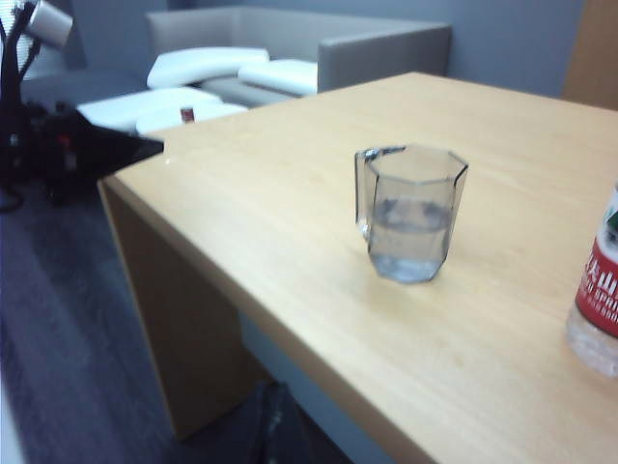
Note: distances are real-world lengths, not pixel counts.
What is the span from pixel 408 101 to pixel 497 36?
1.192 metres

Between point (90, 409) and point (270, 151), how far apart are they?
3.149 ft

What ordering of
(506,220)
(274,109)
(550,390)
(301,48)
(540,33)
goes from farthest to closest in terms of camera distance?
1. (301,48)
2. (540,33)
3. (274,109)
4. (506,220)
5. (550,390)

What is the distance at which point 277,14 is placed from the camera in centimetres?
274.5

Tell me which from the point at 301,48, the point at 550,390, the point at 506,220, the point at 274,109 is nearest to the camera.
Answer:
the point at 550,390

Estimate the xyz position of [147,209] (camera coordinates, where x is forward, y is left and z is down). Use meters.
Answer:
(0.545, 0.207, -0.026)

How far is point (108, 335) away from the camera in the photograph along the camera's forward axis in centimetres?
144.9

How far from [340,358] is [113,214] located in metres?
0.591

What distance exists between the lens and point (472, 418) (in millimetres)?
279

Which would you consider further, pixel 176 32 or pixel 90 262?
pixel 176 32

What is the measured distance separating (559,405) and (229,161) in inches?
20.31

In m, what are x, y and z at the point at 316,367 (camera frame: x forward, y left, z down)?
(0.326, -0.001, 0.102)

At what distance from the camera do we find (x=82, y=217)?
2.163 meters

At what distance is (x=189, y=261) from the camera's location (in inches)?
18.85

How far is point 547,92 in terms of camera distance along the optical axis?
70.06 inches

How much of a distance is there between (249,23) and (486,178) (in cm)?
281.7

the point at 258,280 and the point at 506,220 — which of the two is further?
the point at 506,220

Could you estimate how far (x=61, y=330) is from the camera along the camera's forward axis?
1.472 m

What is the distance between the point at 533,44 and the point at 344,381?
74.37 inches

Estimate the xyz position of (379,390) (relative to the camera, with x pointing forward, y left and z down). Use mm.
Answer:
(297, -43, 107)

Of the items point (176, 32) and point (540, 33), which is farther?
point (176, 32)

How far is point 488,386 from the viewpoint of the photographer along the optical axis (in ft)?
0.985

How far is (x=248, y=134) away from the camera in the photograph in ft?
2.513
